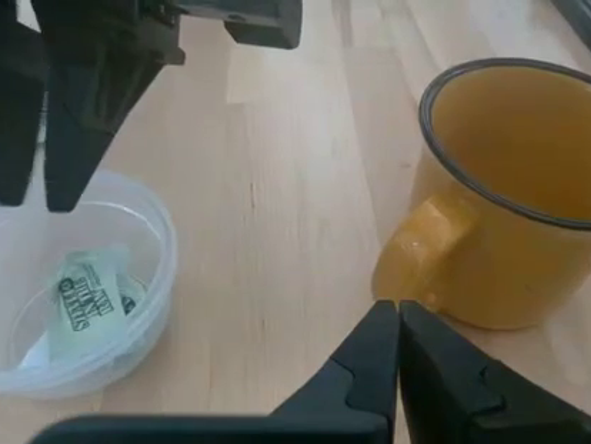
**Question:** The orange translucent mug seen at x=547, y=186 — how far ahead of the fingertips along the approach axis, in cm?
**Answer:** 16.2 cm

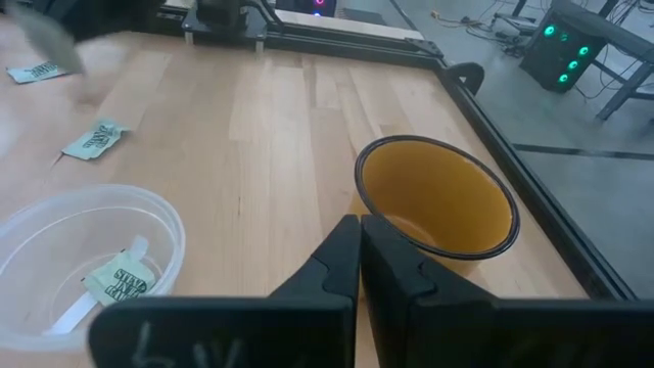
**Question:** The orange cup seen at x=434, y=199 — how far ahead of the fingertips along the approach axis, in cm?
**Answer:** 16.0 cm

